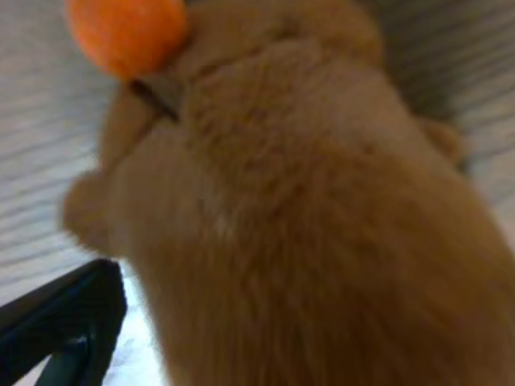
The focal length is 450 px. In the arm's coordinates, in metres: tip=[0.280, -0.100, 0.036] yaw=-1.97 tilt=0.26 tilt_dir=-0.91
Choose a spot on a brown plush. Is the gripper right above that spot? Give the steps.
Brown plush: pixel (288, 209)
Where the gripper would land: (324, 302)
Offset right in the picture ≈ -0.007 m
Offset up in the picture ≈ 0.025 m
Picture right, in the arm's axes = (cos(yaw), sin(yaw)) = (cos(-1.97), sin(-1.97)) = (-0.389, -0.921)
Picture up, in the arm's axes = (-sin(yaw), cos(yaw)) = (0.921, -0.389)
Move = offset right × picture right + offset up × picture up = -0.007 × (-0.389, -0.921) + 0.025 × (0.921, -0.389) = (0.026, -0.003) m
Target = tip + move = (0.280, -0.100) + (0.026, -0.003) = (0.306, -0.103) m
Distance to move = √(0.026² + (-0.003)²) = 0.026 m
Lined up (within 0.02 m)? 0.026 ≥ 0.02, so no
